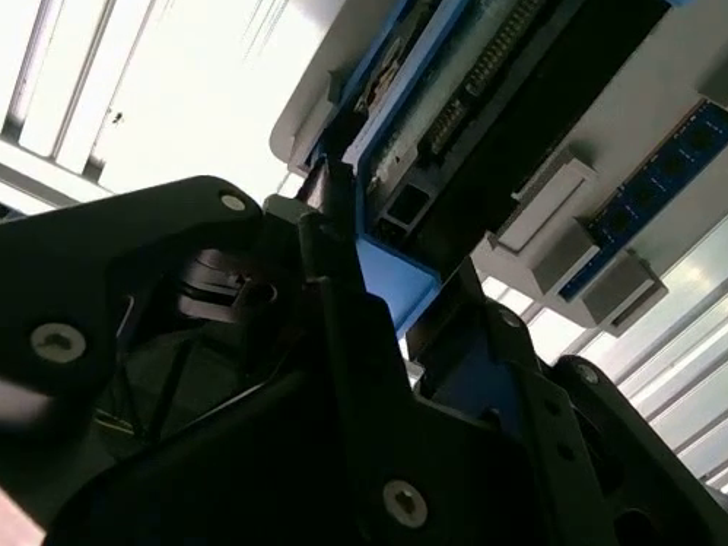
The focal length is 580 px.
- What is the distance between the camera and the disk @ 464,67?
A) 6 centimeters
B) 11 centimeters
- B) 11 centimeters
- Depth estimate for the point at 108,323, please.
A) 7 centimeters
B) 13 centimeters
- A) 7 centimeters
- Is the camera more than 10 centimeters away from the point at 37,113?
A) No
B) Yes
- B) Yes
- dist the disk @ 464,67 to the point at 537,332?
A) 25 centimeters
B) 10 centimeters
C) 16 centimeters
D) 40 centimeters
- A) 25 centimeters
